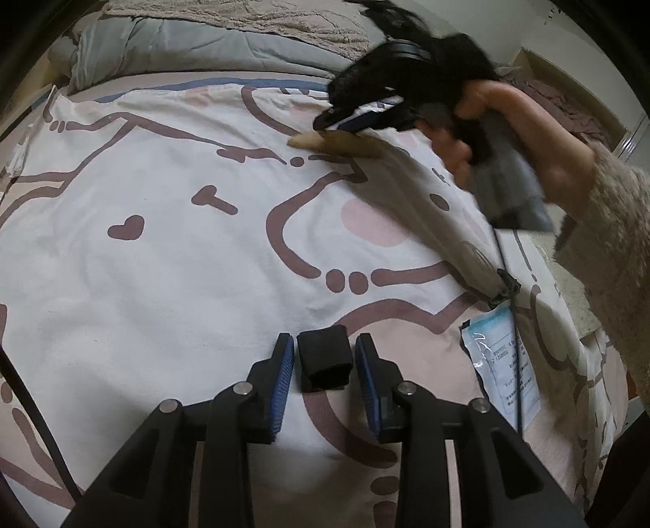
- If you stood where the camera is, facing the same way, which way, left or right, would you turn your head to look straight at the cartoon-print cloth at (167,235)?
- left
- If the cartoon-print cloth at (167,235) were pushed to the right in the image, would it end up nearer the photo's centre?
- yes
